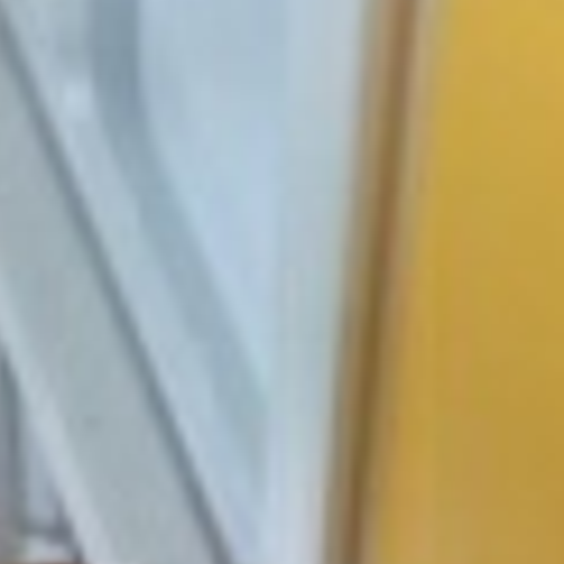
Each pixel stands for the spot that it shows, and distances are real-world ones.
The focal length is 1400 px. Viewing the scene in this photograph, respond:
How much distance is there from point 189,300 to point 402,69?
5.1 centimetres

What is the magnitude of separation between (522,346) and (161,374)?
6.3 cm

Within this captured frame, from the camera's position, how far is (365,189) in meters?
0.10

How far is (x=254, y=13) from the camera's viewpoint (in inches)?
4.89

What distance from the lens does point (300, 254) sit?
0.346 feet

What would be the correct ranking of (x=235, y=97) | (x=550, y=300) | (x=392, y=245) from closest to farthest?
(x=550, y=300) < (x=392, y=245) < (x=235, y=97)

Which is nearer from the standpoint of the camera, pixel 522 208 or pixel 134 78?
pixel 522 208

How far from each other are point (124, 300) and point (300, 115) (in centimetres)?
4.9

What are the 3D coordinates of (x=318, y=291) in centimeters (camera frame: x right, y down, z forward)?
(0.3, 0.1, 10.4)

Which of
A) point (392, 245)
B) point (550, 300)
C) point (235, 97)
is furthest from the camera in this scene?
point (235, 97)

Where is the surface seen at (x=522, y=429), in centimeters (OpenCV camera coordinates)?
(1.5, 0.9, 8.6)

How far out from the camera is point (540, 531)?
0.09 meters

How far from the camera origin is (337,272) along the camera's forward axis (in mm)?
102

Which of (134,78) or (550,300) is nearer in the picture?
(550,300)

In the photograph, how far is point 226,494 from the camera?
5.27 inches

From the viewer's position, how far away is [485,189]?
8.8 centimetres

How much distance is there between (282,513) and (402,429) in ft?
0.06

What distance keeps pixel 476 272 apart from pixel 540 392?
0.035ft

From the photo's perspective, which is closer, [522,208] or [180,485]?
[522,208]

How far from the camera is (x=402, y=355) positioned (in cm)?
10.4

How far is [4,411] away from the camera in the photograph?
192 millimetres

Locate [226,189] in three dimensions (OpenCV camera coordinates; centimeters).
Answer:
(-0.5, -0.9, 13.5)
